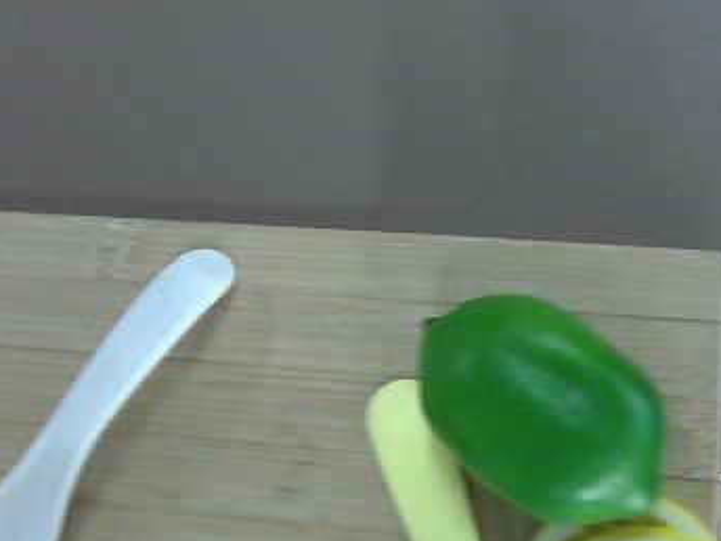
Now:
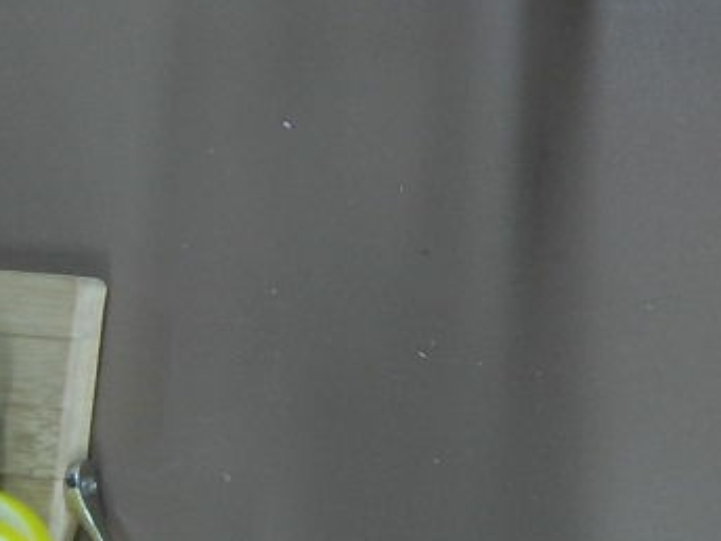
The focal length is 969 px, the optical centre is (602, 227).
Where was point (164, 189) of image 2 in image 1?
out of view
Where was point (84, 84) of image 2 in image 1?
[683, 43]
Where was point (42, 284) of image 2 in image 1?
[683, 262]
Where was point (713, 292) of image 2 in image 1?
out of view
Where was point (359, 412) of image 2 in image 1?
out of view
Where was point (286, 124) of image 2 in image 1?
out of view
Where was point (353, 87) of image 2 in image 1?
out of view
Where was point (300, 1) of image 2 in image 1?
out of view
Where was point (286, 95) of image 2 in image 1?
out of view
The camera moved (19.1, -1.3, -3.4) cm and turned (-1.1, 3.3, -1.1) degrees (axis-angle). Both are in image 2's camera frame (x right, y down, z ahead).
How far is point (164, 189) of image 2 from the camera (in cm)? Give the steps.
Same point in image 1: out of view, so can't triangulate
Estimated depth: about 33.5 cm
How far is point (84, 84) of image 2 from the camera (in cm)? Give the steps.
Same point in image 1: (683, 43)
Lens distortion: small
Corrected for the turn = (683, 43) rotated by (1.1, -3.3, 1.1) degrees = (631, 25)
Disparity in x = 631 - 84 = 547 px
Pixels from centre = 631 - 602 = 29 px
Depth = (focal length * move right - pixels from centre * move ahead) / disparity = (969 * 19.1 - 29 * (-3.4)) / 547 = (18507.9 - (-98.6)) / 547 = 18606.5 / 547 = 34.0 cm
